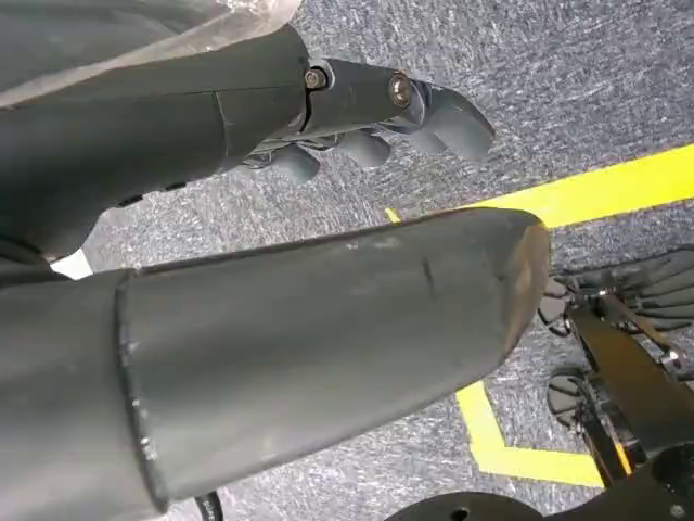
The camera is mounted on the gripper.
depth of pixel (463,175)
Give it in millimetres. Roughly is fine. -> 623 mm
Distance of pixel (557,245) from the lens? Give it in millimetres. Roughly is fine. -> 580 mm
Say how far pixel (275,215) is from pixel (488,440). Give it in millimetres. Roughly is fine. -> 537 mm
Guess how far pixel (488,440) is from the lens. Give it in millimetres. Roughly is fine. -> 756 mm
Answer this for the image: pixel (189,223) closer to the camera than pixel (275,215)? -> nope
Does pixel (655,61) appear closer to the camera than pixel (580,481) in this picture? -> yep
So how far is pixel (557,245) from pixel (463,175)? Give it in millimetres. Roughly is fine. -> 154 mm
